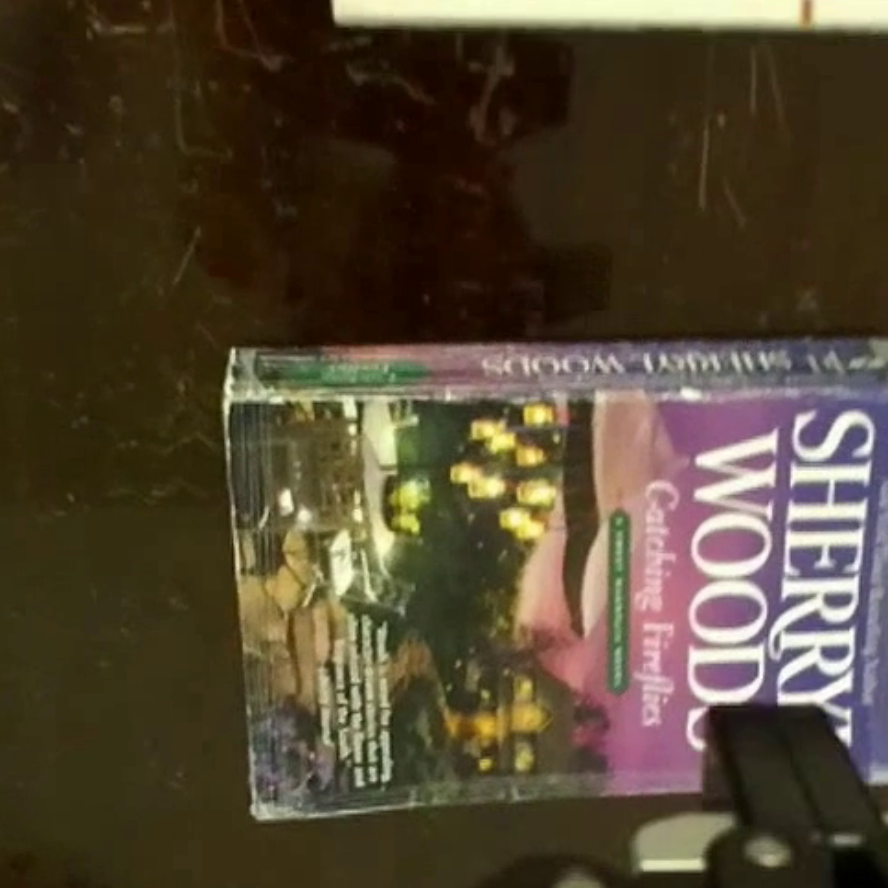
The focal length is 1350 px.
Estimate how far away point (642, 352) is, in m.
0.337
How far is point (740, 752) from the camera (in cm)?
15.3
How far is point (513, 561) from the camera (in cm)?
34.1
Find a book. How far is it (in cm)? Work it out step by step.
Pixel: (578, 534)
Edge pixels: (576, 344), (586, 792)
Size in pixels = √((586 − 576)² + (792 − 344)²) = 448 px
Actual size ≈ 12.0 cm
Distance = focal length × actual size ÷ size in pixels = 1350 × 12.0 ÷ 448 = 36.2 cm
